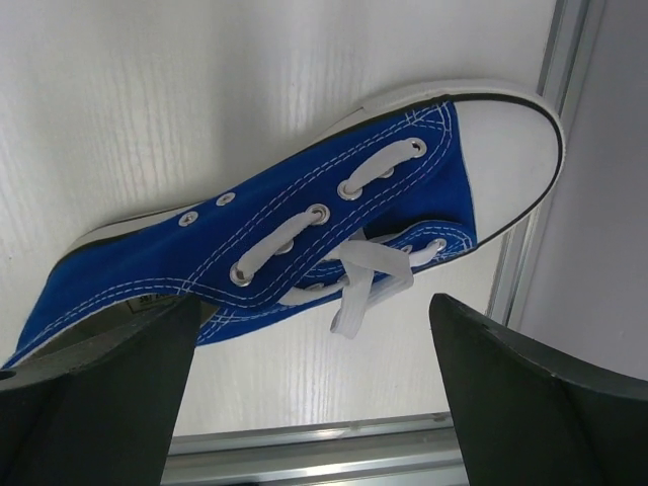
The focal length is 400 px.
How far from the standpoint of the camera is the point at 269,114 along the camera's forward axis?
7.47 inches

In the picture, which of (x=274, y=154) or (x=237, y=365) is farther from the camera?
(x=237, y=365)

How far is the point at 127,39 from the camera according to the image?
6.63 inches

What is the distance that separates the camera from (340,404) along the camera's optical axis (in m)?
0.27

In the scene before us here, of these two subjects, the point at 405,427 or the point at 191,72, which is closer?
the point at 191,72

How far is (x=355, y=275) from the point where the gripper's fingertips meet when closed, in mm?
30

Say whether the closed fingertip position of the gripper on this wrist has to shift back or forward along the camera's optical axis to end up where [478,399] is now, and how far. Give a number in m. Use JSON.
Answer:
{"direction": "back", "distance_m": 0.045}

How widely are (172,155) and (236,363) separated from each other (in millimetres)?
130

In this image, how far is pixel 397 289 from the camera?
0.18 meters

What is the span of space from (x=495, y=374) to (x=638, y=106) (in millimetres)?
181

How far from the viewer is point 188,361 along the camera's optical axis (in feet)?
0.44

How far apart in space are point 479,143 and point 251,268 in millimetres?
109

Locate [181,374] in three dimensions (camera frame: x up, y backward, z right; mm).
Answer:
(-41, -127, -46)

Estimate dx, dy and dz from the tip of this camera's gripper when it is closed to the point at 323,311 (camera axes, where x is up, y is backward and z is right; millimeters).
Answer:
(-19, -90, 3)

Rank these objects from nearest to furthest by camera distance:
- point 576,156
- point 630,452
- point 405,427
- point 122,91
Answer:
point 630,452 < point 122,91 < point 576,156 < point 405,427

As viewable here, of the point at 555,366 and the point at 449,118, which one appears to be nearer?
the point at 555,366

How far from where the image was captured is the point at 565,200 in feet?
0.78

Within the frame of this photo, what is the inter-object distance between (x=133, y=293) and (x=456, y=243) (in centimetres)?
13.7

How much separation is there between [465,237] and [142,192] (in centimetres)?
15.6

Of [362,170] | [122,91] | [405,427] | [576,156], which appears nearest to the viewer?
[362,170]

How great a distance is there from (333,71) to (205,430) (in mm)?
234

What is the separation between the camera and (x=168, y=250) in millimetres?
151

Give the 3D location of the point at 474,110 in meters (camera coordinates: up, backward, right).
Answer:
(0.057, -0.164, 0.063)

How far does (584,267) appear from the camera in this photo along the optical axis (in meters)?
0.24

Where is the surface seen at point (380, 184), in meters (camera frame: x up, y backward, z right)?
(0.024, -0.154, 0.022)

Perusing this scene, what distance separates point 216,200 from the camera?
0.17 metres

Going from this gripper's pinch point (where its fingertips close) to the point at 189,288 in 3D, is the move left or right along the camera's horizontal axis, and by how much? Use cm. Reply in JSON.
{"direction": "left", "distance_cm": 4.5}
